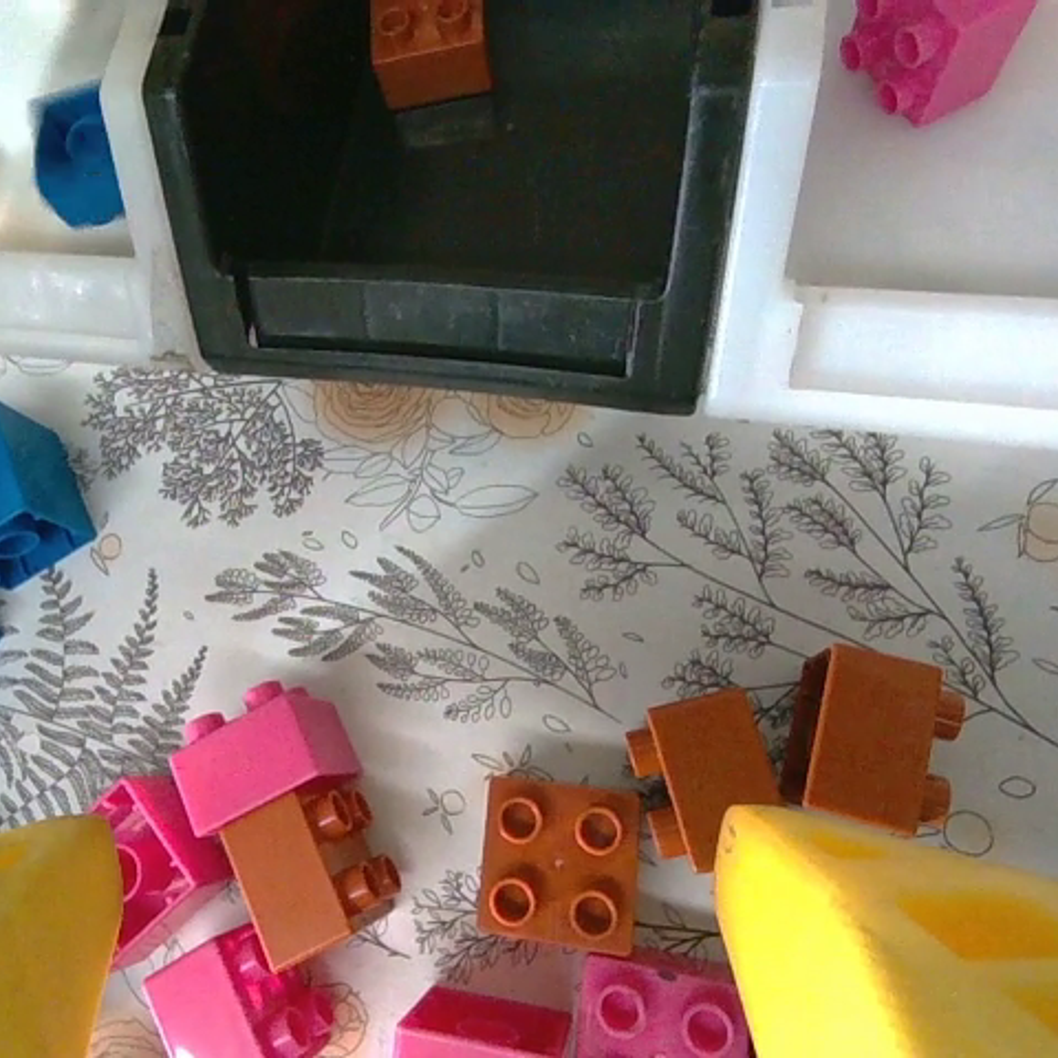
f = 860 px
Input: Compute the norm of the vector from the small orange-brown plastic brick at <560, 843> to the pink lego at <933, 56>.
[a] 19.7 cm
[b] 29.8 cm
[c] 45.0 cm
Output: a
Input: How wide does the small orange-brown plastic brick at <560, 843> measure?
[a] 3.1 cm
[b] 5.0 cm
[c] 7.8 cm
[d] 12.4 cm
Output: a
